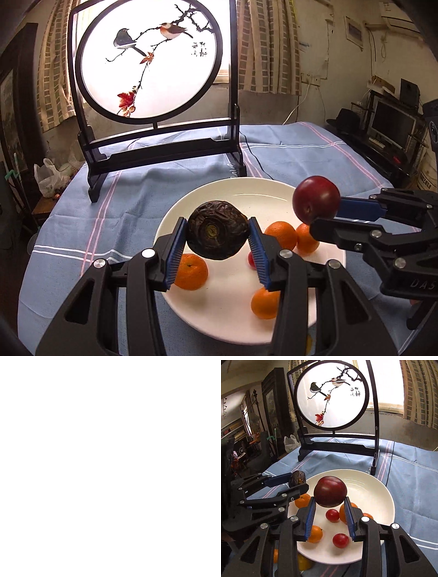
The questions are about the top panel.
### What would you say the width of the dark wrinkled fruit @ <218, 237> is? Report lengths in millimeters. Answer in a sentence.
In reality, the dark wrinkled fruit @ <218, 237> is 41 millimeters wide.

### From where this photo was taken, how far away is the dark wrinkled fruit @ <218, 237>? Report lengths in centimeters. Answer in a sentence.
The camera is separated from the dark wrinkled fruit @ <218, 237> by 10.5 centimeters.

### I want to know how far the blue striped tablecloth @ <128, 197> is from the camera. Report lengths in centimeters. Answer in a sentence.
From the viewpoint of this photo, the blue striped tablecloth @ <128, 197> is 29.9 centimeters away.

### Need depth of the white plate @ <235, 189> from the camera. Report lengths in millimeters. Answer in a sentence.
Relative to the camera, the white plate @ <235, 189> sits at a depth of 288 millimeters.

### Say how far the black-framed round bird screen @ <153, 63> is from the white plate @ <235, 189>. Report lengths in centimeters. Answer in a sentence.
distance from the black-framed round bird screen @ <153, 63> to the white plate @ <235, 189> is roughly 28.3 centimeters

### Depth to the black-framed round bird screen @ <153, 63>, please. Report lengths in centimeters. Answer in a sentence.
In camera coordinates, the black-framed round bird screen @ <153, 63> has a depth of 24.5 centimeters.

